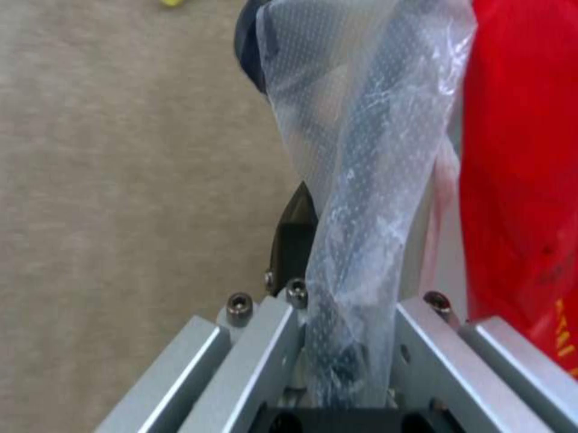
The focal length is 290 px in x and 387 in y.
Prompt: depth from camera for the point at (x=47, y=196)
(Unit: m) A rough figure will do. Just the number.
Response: 0.37

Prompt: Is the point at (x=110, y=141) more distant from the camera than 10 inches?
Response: yep

